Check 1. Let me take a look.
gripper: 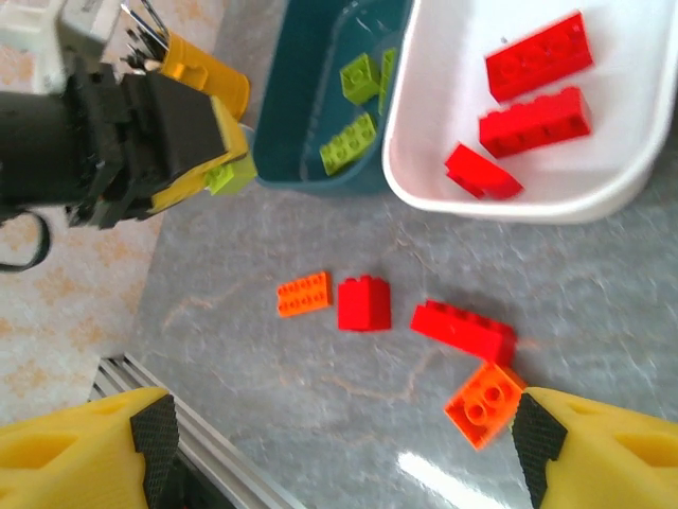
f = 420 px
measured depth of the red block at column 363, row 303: 32.0 centimetres.
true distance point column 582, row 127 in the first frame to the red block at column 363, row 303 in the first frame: 18.9 centimetres.
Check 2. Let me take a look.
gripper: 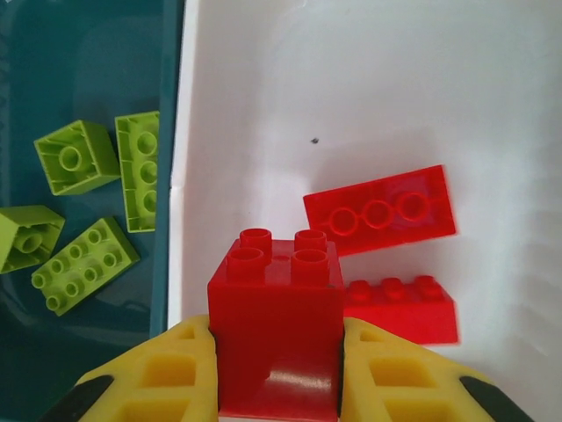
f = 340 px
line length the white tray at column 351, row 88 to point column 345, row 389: 15.0 centimetres.
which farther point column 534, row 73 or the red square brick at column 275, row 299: Point column 534, row 73.
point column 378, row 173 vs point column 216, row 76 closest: Point column 216, row 76.
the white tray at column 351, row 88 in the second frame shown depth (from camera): 17.6 centimetres.
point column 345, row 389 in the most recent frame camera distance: 6.1 centimetres.
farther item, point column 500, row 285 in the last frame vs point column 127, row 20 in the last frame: Point column 127, row 20 in the last frame.
